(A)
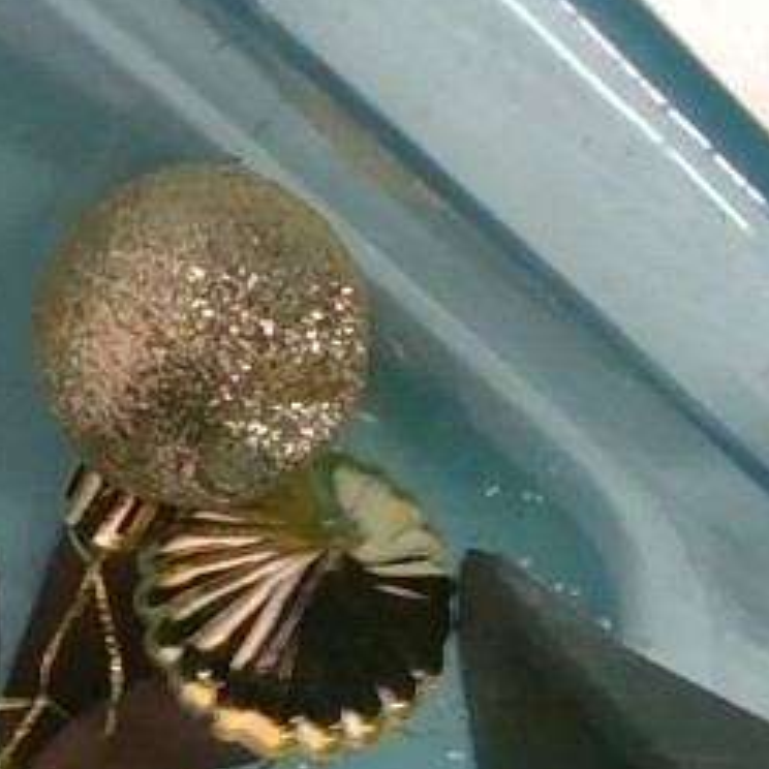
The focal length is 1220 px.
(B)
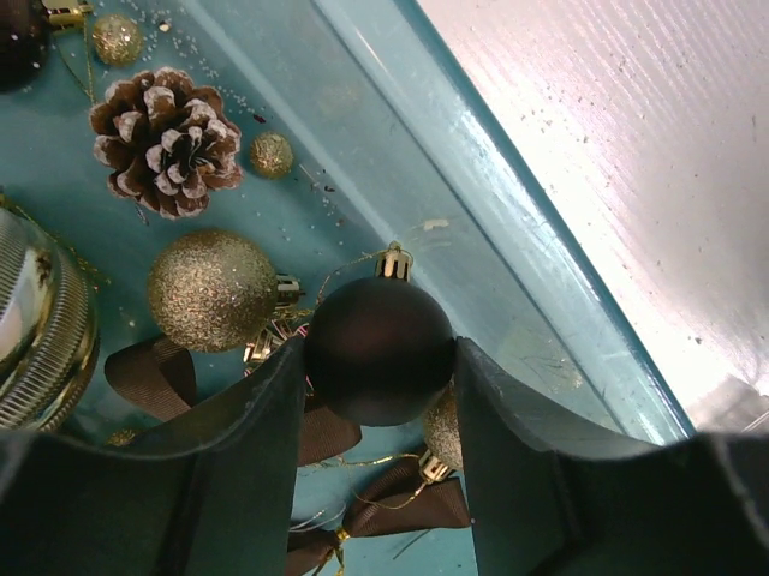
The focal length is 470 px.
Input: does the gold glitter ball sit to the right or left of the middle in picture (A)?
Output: left
